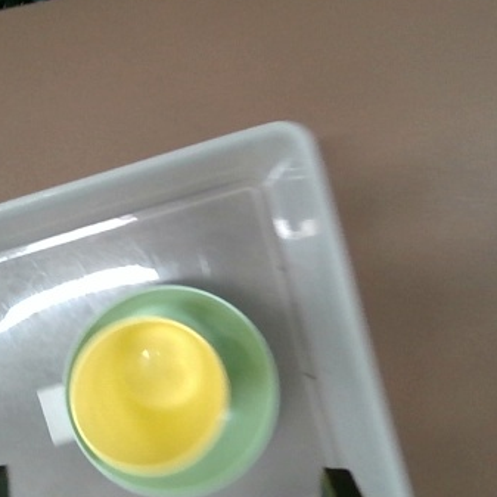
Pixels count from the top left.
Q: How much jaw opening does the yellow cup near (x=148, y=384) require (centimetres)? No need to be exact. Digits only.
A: 8
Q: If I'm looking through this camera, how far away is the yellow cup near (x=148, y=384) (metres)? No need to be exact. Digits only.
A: 0.30
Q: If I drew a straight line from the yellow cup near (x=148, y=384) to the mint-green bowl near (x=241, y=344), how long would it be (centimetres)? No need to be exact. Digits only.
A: 6
